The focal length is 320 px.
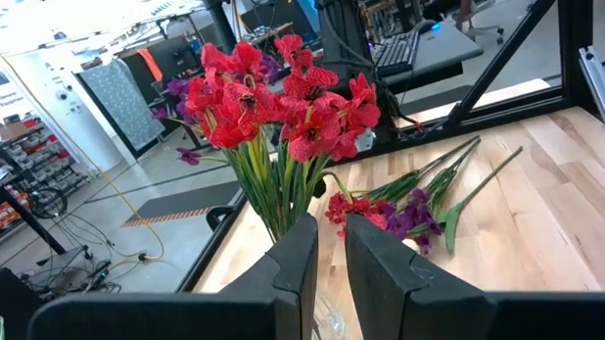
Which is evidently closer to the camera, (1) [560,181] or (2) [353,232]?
(2) [353,232]

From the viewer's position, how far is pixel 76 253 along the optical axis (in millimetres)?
2935

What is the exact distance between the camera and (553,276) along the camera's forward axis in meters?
0.346

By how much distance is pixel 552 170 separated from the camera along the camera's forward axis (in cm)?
47.9

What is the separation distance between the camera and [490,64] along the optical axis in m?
0.601

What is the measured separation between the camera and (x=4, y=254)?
3.721 m

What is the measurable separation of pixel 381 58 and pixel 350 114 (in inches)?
38.28

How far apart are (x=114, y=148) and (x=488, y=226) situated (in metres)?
6.261

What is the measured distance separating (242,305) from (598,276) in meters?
0.442

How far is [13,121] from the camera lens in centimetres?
489.0

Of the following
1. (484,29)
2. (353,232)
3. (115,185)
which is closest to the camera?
(353,232)

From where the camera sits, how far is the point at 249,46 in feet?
0.769

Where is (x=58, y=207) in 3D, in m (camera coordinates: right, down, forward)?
(-2.217, 0.338, 2.845)

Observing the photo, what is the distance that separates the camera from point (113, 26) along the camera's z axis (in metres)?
4.911

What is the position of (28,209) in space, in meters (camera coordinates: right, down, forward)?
(-2.411, 0.345, 2.759)

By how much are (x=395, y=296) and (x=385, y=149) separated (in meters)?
0.694

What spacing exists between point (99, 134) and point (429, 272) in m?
6.412

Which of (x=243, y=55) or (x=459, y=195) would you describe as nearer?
(x=243, y=55)

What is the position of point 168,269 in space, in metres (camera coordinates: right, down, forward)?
(-0.977, 0.730, 2.303)

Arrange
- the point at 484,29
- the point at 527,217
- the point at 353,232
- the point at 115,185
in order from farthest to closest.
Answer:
the point at 115,185 > the point at 484,29 > the point at 527,217 > the point at 353,232

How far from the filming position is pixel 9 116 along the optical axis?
485.4 centimetres

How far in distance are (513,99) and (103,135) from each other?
615.2cm
